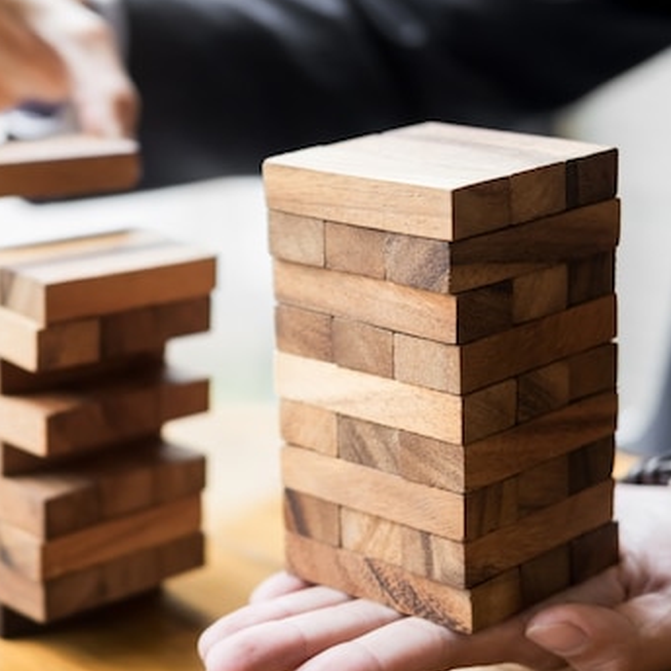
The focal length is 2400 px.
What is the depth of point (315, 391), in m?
0.699
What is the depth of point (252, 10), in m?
1.057
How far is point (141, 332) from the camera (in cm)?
76.9
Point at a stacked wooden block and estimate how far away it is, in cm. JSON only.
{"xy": [447, 365], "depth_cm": 65.9}
